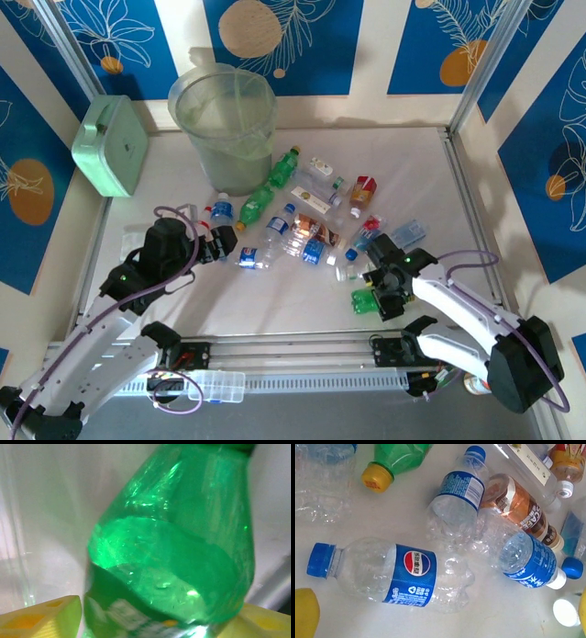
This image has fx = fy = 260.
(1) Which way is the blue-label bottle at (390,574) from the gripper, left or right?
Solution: left
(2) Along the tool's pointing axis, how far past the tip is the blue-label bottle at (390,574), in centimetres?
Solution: 11.4 centimeters
